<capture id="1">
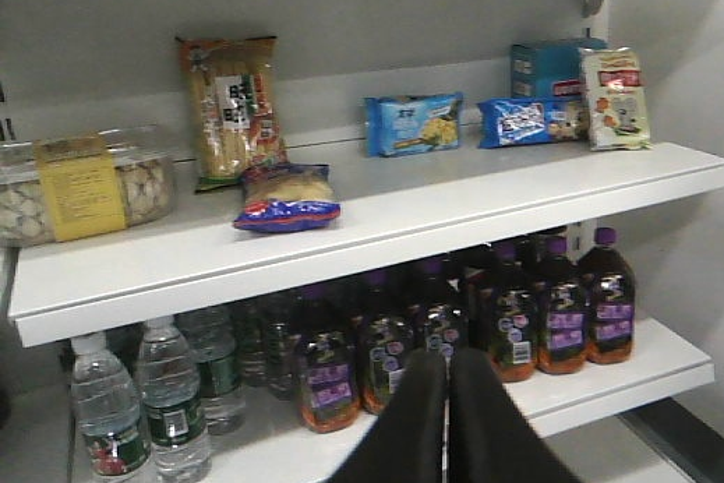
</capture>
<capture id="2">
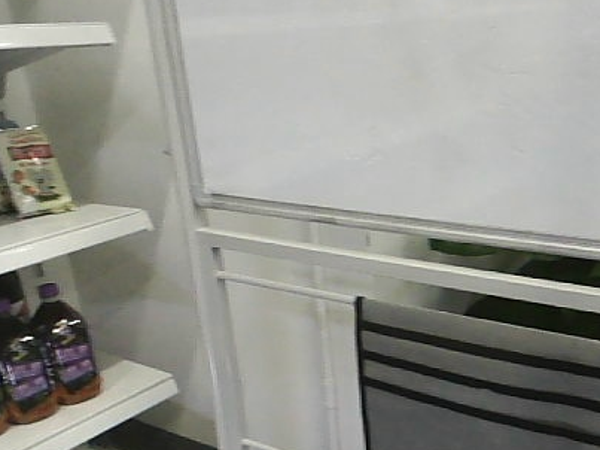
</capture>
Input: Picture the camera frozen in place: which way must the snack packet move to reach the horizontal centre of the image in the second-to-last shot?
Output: Right
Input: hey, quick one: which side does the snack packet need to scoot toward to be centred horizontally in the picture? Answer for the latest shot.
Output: Right
